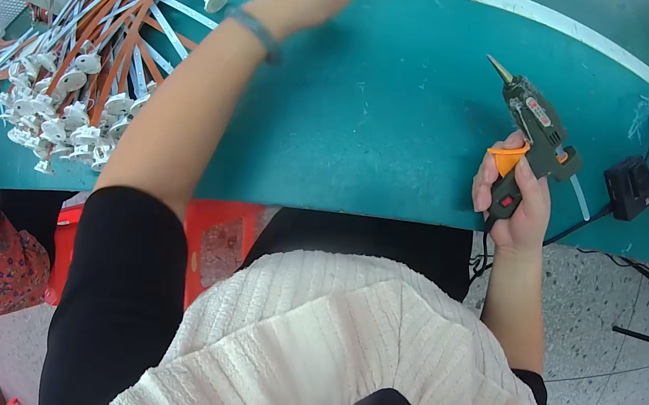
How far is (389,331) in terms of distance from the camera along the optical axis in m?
0.212

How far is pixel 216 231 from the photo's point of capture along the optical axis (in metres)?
1.122

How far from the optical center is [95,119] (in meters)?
0.290

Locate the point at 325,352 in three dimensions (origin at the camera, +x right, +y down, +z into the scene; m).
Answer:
(0.001, 0.088, 0.173)

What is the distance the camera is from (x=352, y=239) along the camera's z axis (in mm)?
521

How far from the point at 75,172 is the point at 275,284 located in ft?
1.389

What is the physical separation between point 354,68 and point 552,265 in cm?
111.2

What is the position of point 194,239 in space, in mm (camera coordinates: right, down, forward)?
(-300, 80, 684)

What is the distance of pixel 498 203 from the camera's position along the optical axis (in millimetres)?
279

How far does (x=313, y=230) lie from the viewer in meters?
0.525

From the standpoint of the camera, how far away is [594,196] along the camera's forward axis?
0.975ft

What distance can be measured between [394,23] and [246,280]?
1.085 feet

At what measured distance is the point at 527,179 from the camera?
0.783 feet

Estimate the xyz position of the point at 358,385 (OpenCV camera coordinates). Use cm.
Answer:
(2.2, 11.3, 17.3)

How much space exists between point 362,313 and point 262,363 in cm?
8.9

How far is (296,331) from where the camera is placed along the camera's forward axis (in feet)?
0.591
